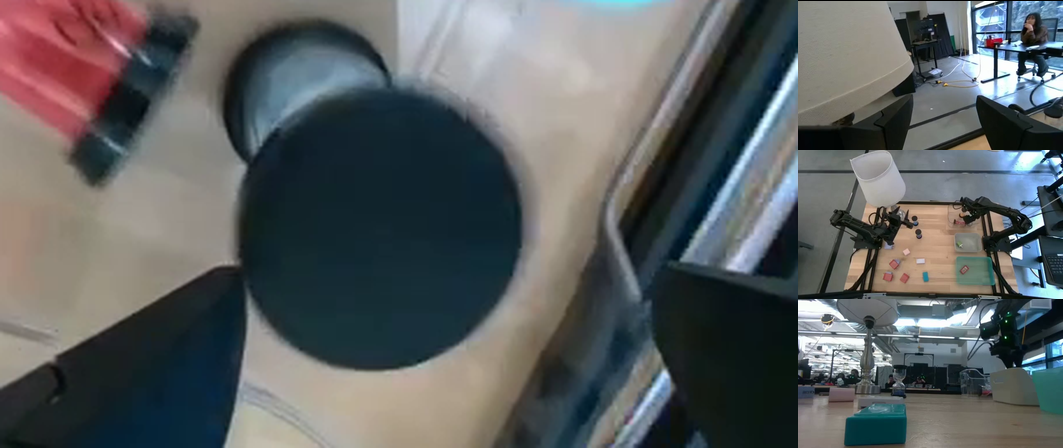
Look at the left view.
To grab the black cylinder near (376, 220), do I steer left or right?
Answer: left
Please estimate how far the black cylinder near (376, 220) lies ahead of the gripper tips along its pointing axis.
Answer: 1.3 centimetres
